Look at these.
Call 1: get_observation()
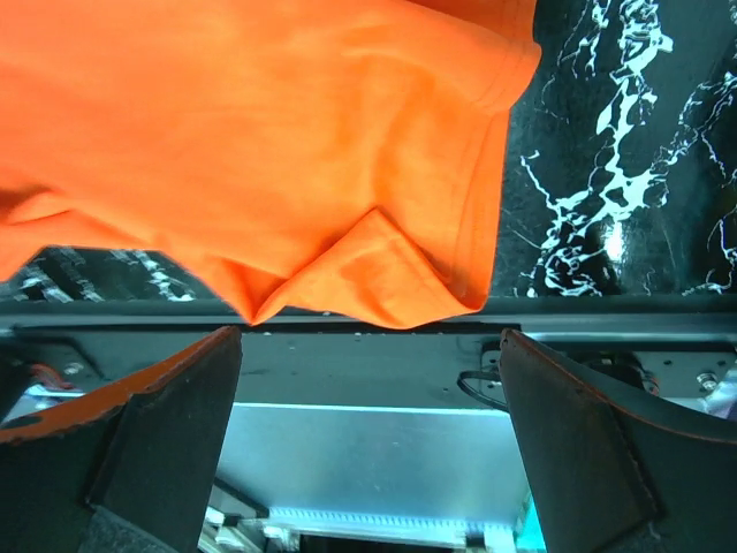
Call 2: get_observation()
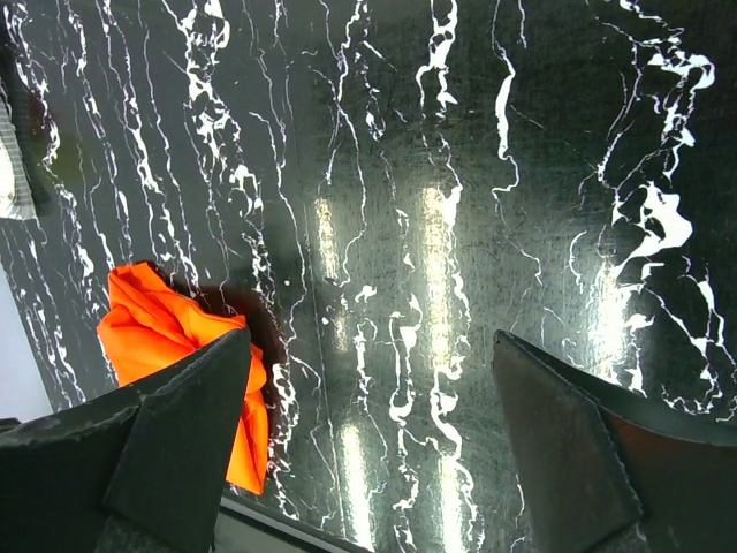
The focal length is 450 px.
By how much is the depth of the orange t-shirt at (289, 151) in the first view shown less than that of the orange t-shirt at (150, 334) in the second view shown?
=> 203 millimeters
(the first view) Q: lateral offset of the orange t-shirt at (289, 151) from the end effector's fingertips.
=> 46 millimeters left
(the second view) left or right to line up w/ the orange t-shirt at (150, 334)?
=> Left
